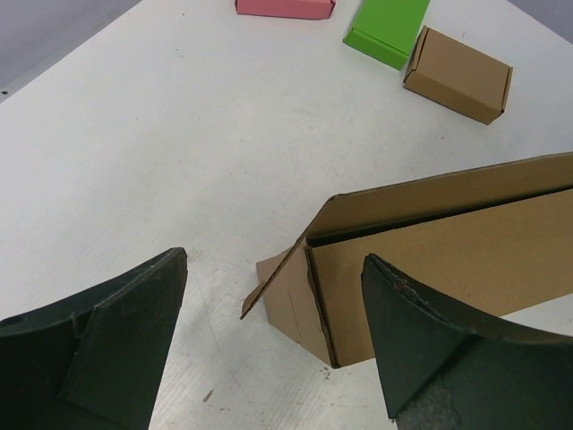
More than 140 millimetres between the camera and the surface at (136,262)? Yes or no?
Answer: Yes.
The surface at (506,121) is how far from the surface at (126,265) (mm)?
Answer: 508 millimetres.
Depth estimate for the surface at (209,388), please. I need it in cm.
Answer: 31.7 centimetres.
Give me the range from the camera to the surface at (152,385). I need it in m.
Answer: 0.115 metres.
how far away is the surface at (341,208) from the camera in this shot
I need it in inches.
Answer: 5.3 inches.
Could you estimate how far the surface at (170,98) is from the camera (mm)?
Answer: 399 millimetres.
